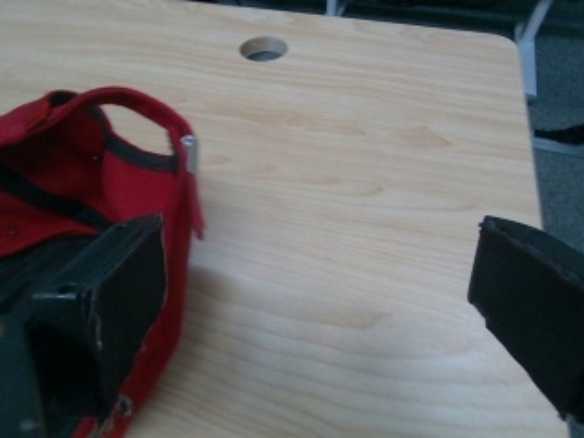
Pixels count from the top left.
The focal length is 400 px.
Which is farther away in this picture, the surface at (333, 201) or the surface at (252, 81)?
The surface at (252, 81)
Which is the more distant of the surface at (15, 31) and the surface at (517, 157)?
The surface at (15, 31)
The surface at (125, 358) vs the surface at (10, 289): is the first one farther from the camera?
No
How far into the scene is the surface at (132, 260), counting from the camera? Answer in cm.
7.8 cm
